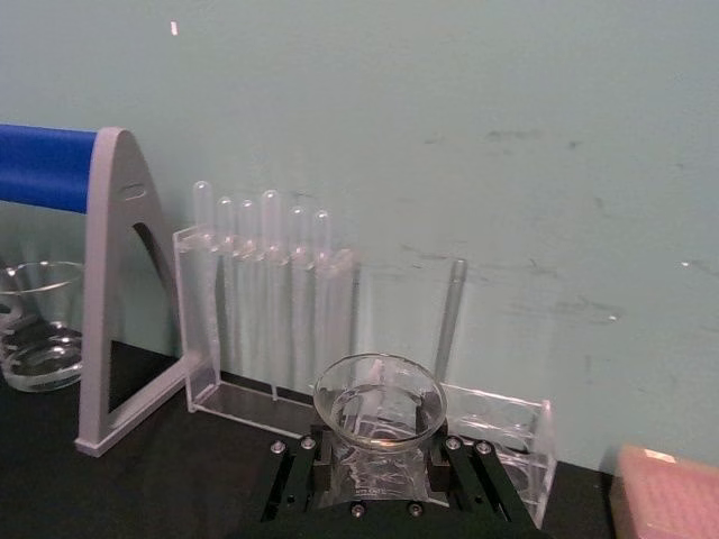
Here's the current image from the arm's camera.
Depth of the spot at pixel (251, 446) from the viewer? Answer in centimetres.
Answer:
It's about 40.4 centimeters away.
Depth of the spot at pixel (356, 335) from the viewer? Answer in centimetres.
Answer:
It's about 44.2 centimeters away.
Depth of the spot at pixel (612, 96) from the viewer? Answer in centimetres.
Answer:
It's about 30.5 centimeters away.
